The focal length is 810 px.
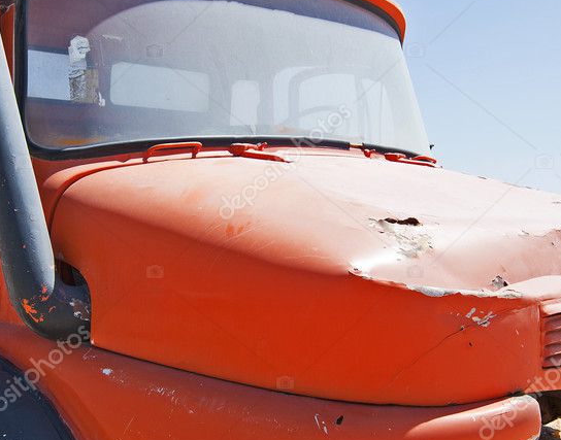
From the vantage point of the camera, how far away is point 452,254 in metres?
2.17

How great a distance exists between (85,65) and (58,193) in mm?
525

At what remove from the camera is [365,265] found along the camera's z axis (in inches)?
80.8

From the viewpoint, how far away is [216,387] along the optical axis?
218 cm

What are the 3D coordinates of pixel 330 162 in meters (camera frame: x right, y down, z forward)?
(0.18, -0.21, 2.99)

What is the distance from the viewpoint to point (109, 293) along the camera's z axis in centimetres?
243

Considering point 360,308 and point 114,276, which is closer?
point 360,308

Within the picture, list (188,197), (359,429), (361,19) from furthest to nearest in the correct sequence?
(361,19), (188,197), (359,429)

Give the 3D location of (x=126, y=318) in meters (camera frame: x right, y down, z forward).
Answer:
(-0.46, 0.29, 2.38)

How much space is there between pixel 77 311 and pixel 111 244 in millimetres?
239

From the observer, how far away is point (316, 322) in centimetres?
206

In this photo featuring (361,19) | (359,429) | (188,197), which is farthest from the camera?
(361,19)

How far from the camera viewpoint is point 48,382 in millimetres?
2559

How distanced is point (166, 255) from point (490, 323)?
35.3 inches

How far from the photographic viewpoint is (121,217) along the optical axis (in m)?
2.43

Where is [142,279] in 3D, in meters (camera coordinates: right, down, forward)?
(-0.40, 0.18, 2.35)

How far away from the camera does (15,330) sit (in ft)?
9.08

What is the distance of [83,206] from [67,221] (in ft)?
0.27

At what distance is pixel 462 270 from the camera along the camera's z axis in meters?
2.14

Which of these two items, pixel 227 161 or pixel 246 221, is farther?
pixel 227 161

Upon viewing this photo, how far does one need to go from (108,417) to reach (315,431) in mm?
673

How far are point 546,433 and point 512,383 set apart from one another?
2.87 m

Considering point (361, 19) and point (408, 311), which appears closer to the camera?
point (408, 311)
